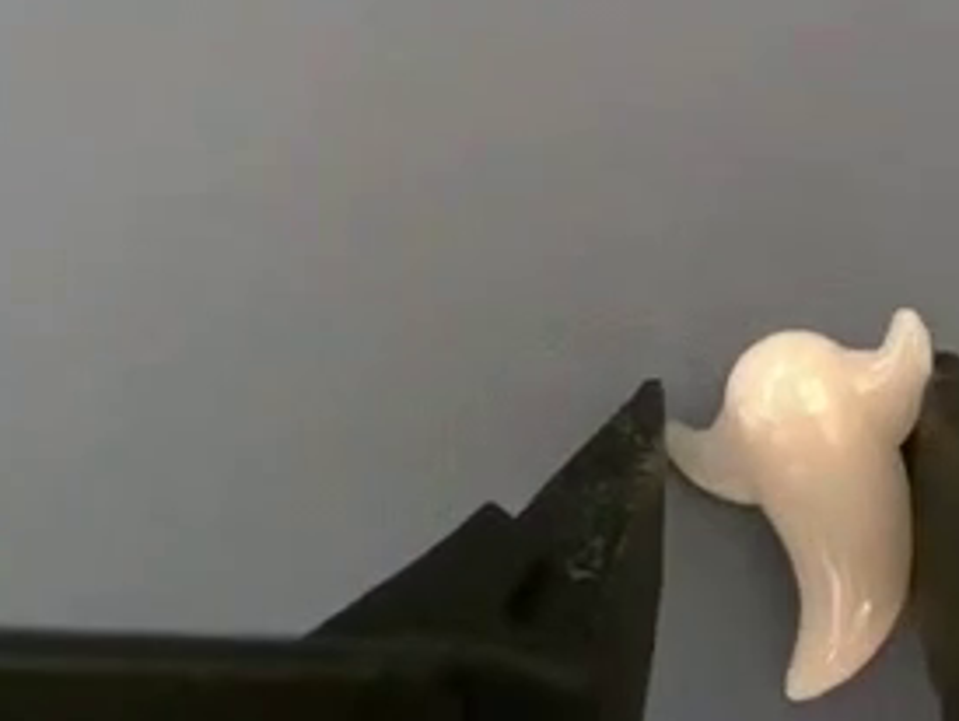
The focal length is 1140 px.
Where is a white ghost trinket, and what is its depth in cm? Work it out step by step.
Location: (810, 477)
Edges: (770, 334), (903, 608)
Span in pixels = √((903 - 770)² + (608 - 334)²) = 305 px
True span ≈ 2.5 cm
Distance = focal length × true span / span in pixels = 1140 × 2.5 / 305 = 9.3 cm
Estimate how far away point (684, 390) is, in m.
0.104
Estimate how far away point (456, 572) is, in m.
0.065
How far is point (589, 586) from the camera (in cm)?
6.4
